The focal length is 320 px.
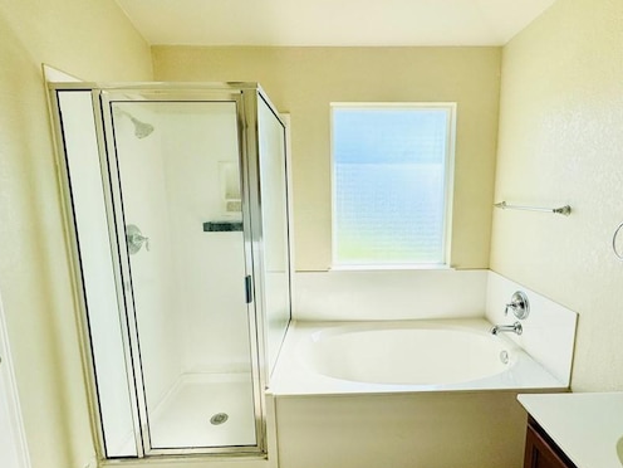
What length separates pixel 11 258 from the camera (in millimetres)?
1276

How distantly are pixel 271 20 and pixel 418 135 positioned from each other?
1180 millimetres

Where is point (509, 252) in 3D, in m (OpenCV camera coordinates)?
(1.31, 0.12, 2.00)

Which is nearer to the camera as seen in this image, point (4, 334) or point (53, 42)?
point (4, 334)

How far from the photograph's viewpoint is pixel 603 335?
1226 mm

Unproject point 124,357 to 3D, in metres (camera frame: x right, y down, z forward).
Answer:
(-0.94, 0.64, 1.74)

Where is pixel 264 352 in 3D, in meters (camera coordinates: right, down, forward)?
(-0.23, 0.60, 1.64)

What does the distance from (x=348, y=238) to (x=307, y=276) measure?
0.42 meters

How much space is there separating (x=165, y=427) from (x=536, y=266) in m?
2.34

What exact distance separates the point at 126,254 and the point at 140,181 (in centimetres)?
50

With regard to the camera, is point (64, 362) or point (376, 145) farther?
point (376, 145)

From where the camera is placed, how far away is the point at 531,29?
1.74m

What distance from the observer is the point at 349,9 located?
184cm

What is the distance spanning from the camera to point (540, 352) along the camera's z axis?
5.38 feet

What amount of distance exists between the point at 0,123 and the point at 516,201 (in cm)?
249

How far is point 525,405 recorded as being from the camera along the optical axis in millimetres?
956

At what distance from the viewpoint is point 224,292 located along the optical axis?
2.41m

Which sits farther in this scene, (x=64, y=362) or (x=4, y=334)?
(x=64, y=362)

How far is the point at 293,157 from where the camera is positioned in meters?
2.28

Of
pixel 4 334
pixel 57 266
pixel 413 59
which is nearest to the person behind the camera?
pixel 4 334

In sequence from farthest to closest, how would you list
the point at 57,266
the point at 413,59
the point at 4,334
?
the point at 413,59 > the point at 57,266 > the point at 4,334

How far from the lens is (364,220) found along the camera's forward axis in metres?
2.36

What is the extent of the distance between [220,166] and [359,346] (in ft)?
5.08
